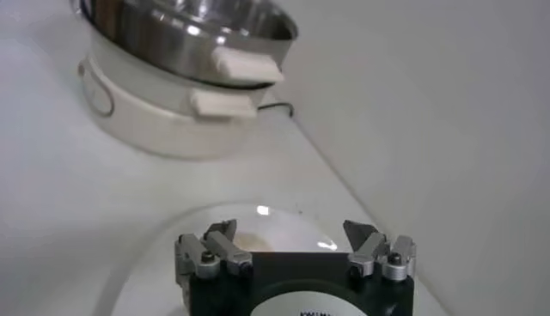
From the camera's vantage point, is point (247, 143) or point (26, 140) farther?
point (247, 143)

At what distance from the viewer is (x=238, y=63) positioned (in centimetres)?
33.6

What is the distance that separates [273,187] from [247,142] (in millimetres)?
106

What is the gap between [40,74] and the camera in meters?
0.438

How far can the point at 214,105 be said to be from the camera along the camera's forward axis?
0.365 metres

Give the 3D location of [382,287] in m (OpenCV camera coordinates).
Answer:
(0.052, 0.063, 0.141)

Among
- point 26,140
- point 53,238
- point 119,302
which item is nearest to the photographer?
point 119,302

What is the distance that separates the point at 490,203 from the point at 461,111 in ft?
0.468

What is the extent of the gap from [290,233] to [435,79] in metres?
0.335

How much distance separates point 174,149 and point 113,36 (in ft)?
0.528

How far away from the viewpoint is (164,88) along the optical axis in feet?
1.152

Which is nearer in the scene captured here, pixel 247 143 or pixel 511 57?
pixel 511 57

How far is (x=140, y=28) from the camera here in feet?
1.008

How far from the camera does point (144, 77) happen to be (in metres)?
0.343

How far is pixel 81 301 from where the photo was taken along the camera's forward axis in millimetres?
258

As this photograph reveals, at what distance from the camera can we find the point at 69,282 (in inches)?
10.41

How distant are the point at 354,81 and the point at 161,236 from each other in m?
0.463

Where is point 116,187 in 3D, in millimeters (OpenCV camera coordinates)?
(-201, 33, 353)

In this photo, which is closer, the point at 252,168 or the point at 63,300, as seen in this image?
the point at 63,300

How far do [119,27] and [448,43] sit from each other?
45.5 cm

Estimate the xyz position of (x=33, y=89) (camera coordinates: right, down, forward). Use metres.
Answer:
(-0.357, -0.104, 0.411)

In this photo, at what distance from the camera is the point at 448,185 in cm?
45.4

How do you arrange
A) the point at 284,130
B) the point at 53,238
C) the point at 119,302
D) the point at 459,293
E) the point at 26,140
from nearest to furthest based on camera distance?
the point at 119,302 → the point at 53,238 → the point at 26,140 → the point at 459,293 → the point at 284,130
